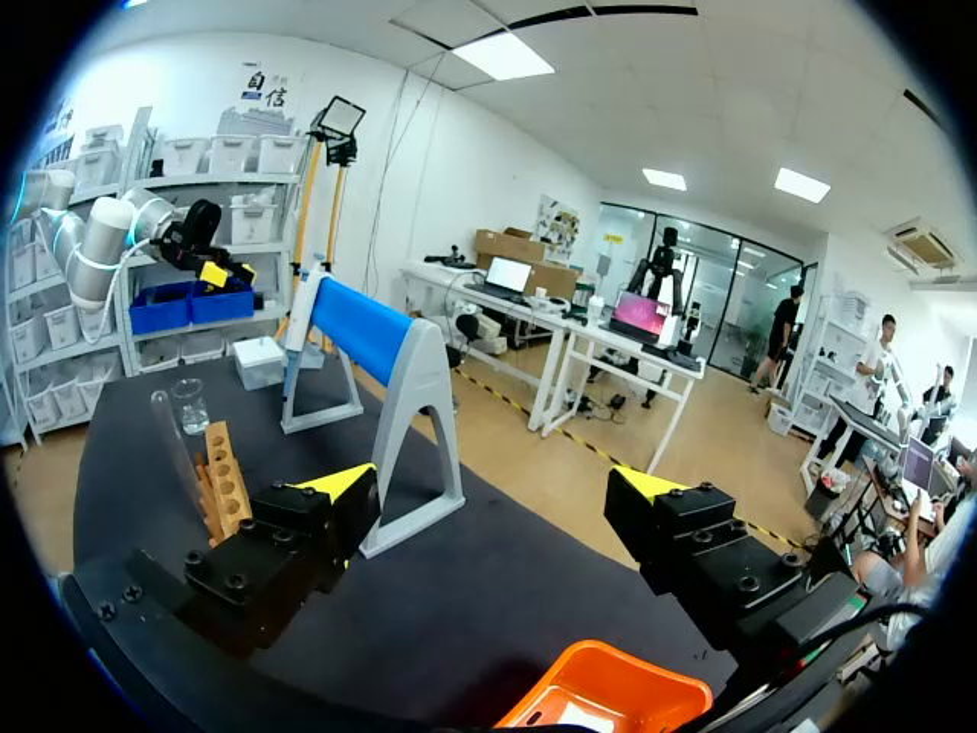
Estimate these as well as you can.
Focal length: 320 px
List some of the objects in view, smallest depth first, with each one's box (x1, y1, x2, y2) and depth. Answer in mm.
- white plastic container: [232, 336, 285, 391]; 544 mm
- white storage bin: [258, 134, 302, 174]; 1242 mm
- white storage bin: [231, 203, 276, 244]; 1297 mm
- laptop: [605, 292, 670, 345]; 1874 mm
- laptop: [466, 257, 531, 299]; 2261 mm
- white desk: [401, 261, 572, 431]; 2267 mm

